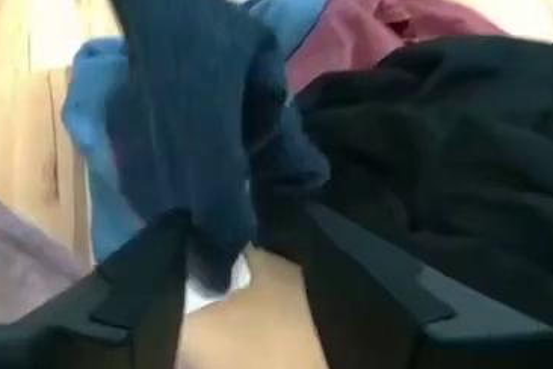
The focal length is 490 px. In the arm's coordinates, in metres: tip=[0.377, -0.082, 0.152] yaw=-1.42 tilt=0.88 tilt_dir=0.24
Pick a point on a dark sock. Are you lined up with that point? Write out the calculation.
Dark sock: pixel (186, 93)
Going straight down, the gripper lands at: (250, 227)
Gap right in the picture ≈ -0.013 m
Gap up in the picture ≈ 0.024 m
Picture right, in the arm's axes = (cos(yaw), sin(yaw)) = (cos(-1.42), sin(-1.42)) = (0.150, -0.989)
Picture up, in the arm's axes = (-sin(yaw), cos(yaw)) = (0.989, 0.150)
Move = gap right × picture right + gap up × picture up = -0.013 × (0.150, -0.989) + 0.024 × (0.989, 0.150) = (0.022, 0.016) m
Goal = tip + move = (0.377, -0.082) + (0.022, 0.016) = (0.399, -0.066) m
Length of the move = √(0.022² + 0.016²) = 0.027 m
Lined up (within 0.02 m)? 0.027 ≥ 0.02, so no
